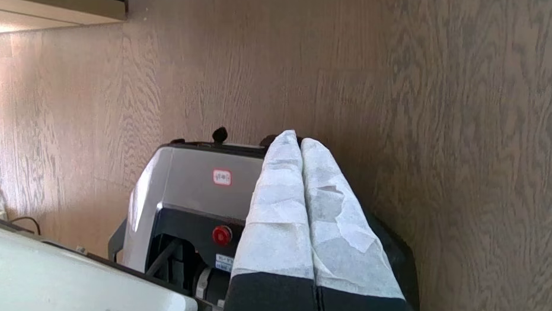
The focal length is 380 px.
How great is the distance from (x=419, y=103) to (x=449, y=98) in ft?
0.148

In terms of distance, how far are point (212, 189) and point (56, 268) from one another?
1.040ft

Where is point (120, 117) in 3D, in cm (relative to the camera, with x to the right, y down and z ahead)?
(-40.8, -9.8, 99.5)

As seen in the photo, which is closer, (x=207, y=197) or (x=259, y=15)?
(x=207, y=197)

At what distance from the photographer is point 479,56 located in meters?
0.598

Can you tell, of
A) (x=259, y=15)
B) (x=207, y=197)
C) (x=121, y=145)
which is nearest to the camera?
(x=207, y=197)

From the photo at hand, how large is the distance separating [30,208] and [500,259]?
4.516 feet

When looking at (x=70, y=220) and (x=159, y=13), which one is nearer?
(x=159, y=13)

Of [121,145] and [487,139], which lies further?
[121,145]

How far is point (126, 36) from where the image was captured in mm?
946

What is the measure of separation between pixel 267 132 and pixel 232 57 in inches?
6.88

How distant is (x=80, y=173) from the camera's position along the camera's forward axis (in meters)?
1.111

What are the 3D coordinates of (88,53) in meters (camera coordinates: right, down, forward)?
(-0.507, -0.274, 1.022)

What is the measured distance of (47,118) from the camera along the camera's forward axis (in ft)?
3.776

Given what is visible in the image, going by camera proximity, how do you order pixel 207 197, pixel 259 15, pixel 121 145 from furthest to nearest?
pixel 121 145, pixel 259 15, pixel 207 197

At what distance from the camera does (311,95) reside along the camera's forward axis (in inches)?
28.94

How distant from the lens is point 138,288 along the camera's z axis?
302mm

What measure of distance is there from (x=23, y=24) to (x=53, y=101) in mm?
224

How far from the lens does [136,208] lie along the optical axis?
64.6 centimetres

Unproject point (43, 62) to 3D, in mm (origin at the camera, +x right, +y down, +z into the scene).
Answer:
(-692, -276, 1120)

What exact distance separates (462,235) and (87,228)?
101.4 centimetres

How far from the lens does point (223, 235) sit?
557 mm

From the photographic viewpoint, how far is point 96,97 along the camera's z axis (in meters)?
1.028
